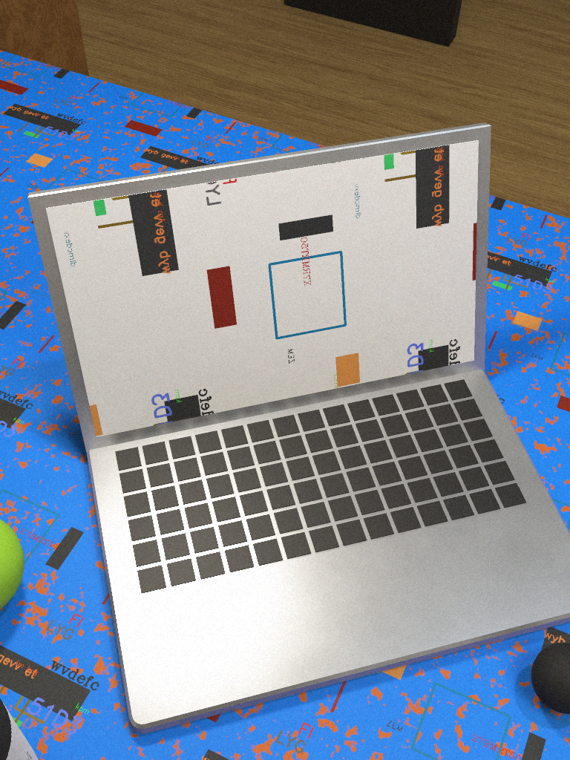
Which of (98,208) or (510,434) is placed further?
(510,434)

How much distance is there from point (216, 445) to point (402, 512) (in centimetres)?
13.8

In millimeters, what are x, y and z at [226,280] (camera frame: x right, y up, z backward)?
(-39, 66, -603)

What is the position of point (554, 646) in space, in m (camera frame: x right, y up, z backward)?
(0.158, -0.156, -0.530)

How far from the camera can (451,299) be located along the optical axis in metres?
0.653

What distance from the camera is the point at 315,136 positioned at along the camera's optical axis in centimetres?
196.3

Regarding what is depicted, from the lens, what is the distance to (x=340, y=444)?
0.642 m

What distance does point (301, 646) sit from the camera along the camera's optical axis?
0.548 m

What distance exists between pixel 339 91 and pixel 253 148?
1283 millimetres

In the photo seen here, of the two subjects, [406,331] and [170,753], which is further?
[406,331]

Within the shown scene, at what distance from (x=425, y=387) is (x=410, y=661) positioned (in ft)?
0.687

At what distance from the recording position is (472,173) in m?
0.612

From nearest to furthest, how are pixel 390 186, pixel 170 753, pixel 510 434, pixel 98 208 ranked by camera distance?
pixel 170 753 → pixel 98 208 → pixel 390 186 → pixel 510 434

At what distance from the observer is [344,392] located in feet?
2.192

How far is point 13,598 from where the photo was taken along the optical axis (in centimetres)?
57.8

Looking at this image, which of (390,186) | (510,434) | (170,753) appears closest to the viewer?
(170,753)

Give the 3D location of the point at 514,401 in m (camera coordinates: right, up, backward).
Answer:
(0.174, -0.017, -0.685)

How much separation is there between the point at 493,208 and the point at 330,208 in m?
0.282

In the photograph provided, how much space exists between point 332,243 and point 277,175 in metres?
0.062

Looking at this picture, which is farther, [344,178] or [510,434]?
[510,434]

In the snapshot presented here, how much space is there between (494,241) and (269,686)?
17.58 inches

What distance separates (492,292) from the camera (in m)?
0.758

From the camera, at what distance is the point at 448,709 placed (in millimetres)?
538
